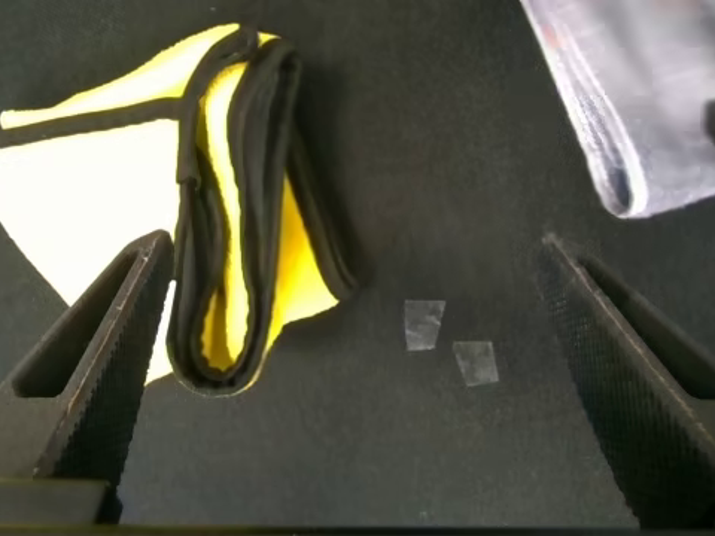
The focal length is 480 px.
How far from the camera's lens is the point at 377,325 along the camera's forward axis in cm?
26.5

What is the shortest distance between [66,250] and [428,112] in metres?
0.188

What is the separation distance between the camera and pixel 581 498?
286mm

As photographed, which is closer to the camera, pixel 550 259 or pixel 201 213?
pixel 550 259

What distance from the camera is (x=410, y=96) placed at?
0.790 ft

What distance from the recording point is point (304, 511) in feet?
0.945

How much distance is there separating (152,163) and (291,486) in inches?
7.94

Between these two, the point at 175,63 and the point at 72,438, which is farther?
the point at 175,63

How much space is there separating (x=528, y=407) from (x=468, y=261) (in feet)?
0.294

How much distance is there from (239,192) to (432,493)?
21.1 cm

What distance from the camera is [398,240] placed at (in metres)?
0.255

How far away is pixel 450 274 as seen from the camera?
25.9 centimetres

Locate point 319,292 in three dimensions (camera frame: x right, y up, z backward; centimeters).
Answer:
(-1.9, -1.2, -22.8)

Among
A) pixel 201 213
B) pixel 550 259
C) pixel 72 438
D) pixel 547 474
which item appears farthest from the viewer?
pixel 547 474

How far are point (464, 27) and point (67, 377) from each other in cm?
22.9

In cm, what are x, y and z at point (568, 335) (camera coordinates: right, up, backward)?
(4.5, -1.5, -10.8)

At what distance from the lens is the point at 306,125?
243 millimetres

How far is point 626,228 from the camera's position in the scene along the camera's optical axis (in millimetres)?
255

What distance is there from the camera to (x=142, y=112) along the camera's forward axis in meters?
0.198

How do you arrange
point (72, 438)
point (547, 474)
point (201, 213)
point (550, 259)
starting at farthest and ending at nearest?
point (547, 474) > point (201, 213) > point (550, 259) > point (72, 438)

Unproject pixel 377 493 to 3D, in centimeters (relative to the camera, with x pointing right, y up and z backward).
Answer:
(1.1, -13.3, -28.6)

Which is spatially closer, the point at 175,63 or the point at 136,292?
the point at 136,292

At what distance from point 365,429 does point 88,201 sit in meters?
0.189
